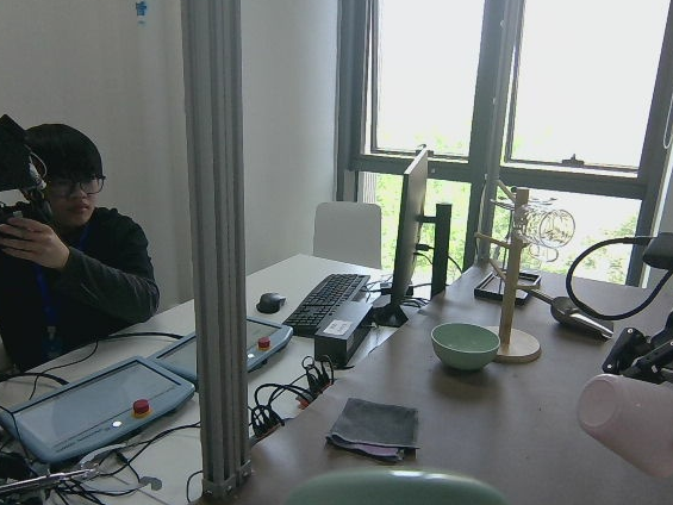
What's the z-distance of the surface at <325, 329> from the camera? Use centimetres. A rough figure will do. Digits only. 132
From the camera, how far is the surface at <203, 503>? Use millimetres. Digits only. 717
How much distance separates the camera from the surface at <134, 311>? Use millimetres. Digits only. 1427
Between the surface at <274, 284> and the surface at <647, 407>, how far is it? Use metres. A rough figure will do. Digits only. 1.41
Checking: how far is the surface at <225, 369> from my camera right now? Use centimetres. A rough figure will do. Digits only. 68
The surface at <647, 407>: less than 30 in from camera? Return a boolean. True
